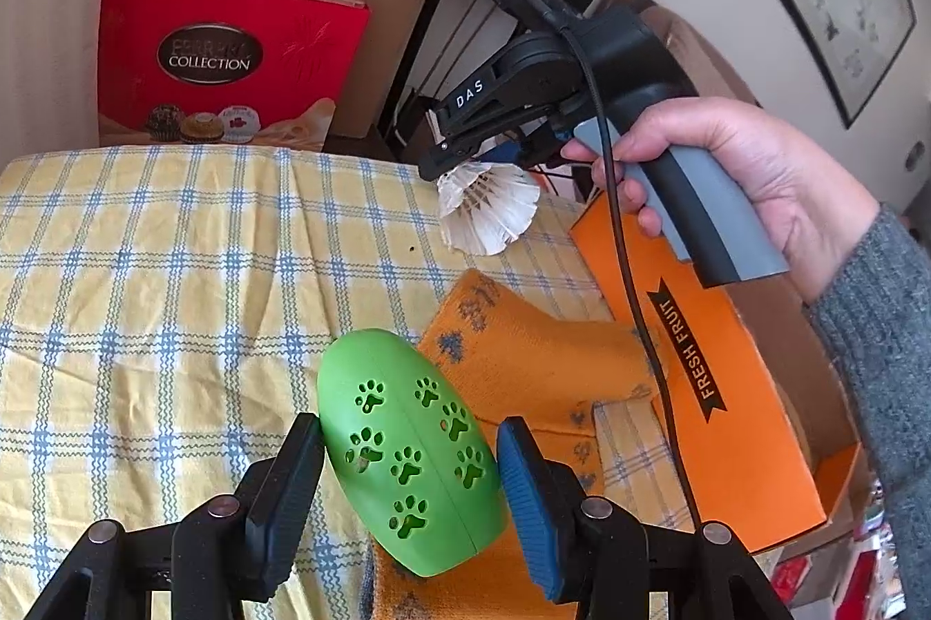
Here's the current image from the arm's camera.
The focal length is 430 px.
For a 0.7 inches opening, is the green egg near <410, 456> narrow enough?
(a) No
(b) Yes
(a) No
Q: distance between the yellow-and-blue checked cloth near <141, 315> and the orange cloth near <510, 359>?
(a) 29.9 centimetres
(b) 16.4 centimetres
(b) 16.4 centimetres
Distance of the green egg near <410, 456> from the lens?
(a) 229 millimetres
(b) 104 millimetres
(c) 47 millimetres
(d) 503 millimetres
(b) 104 millimetres
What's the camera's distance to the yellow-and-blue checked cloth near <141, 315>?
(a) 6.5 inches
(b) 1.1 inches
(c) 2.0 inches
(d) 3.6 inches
(a) 6.5 inches
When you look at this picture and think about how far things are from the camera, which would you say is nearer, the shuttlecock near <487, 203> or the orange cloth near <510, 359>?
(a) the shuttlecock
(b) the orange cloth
(b) the orange cloth
